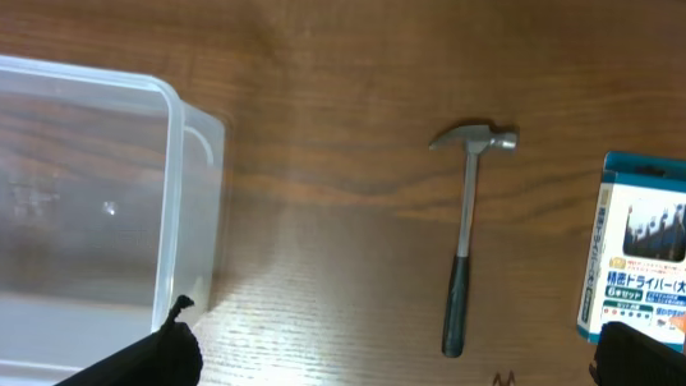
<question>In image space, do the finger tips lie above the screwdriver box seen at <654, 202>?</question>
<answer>No.</answer>
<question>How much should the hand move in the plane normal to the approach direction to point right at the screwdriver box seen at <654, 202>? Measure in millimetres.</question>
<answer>195 mm right, 56 mm down.</answer>
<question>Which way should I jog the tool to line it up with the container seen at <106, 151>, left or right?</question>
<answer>Left.</answer>
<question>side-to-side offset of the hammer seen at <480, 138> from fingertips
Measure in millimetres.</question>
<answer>65 mm right.</answer>
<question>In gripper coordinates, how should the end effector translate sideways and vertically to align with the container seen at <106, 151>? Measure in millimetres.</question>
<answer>229 mm left, 25 mm down.</answer>
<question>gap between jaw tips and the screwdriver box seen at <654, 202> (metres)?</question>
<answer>Roughly 0.294 m.</answer>
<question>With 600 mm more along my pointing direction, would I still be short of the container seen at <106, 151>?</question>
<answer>No.</answer>
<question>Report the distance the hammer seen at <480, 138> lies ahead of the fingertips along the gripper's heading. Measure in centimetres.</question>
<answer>Roughly 23.5 cm.</answer>
